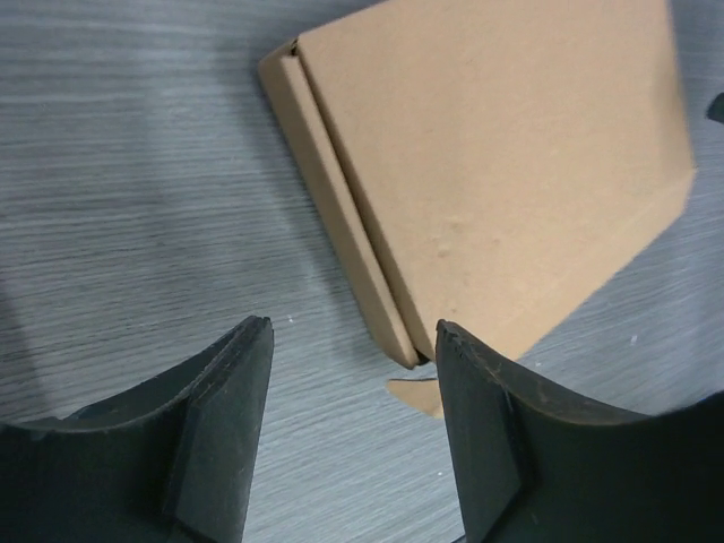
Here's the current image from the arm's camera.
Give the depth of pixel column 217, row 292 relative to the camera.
Pixel column 217, row 292 appears at a camera distance of 17.1 cm.
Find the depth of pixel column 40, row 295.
Along the camera's viewing axis, pixel column 40, row 295 is 14.2 cm out.
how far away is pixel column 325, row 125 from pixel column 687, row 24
The straight-line distance between pixel column 687, row 24 and pixel column 325, row 125 is 28.3 cm.
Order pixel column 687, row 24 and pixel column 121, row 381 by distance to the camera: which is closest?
Depth-wise, of pixel column 687, row 24 and pixel column 121, row 381, the nearer is pixel column 121, row 381.
